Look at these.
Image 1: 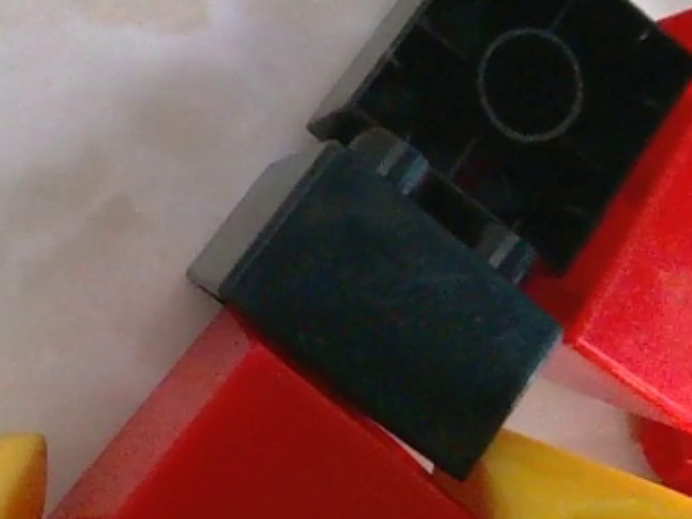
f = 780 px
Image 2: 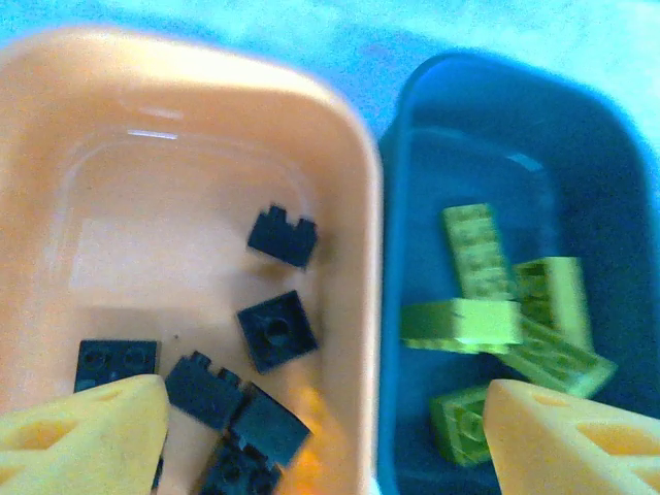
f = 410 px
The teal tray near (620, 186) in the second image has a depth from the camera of 24.6 cm.
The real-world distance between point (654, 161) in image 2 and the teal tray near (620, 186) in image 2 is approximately 2.1 cm.
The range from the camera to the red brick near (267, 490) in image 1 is 7.1 cm.
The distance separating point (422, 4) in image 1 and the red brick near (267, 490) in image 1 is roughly 5.4 cm.
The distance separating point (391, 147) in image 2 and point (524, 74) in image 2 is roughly 9.5 cm.
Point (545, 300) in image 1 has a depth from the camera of 8.9 cm.
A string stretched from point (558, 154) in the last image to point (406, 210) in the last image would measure 11.4 cm.
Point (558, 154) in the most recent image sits 27.1 cm from the camera.
